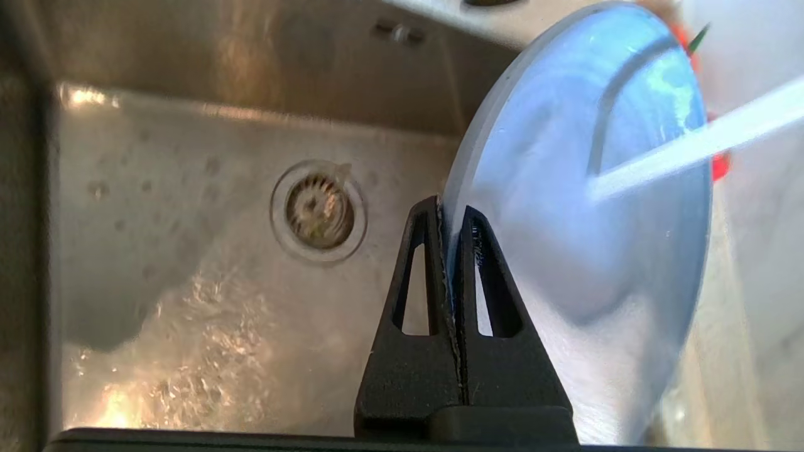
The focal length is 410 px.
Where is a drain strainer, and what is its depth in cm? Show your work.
Location: (316, 198)
Edges: (318, 161), (318, 262)
Size in pixels = 262 - 161 = 101 px
True size: about 11.5 cm
Distance = focal length * true size / size in pixels = 410 * 11.5 / 101 = 46.7 cm
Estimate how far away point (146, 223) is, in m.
0.358
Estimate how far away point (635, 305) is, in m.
0.210
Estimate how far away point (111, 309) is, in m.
0.334
